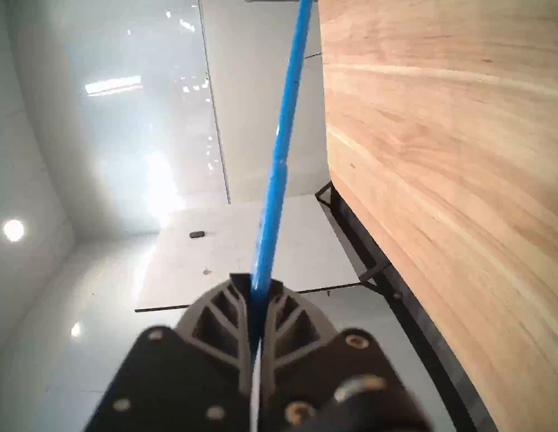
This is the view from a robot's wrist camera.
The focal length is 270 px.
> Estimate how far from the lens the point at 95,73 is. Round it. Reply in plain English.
Around 2.0 metres.
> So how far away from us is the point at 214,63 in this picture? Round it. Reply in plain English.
2.1 metres.
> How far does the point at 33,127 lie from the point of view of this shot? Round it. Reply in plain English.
It's roughly 2.1 metres from the lens.
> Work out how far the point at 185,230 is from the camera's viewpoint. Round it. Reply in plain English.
2.3 metres.
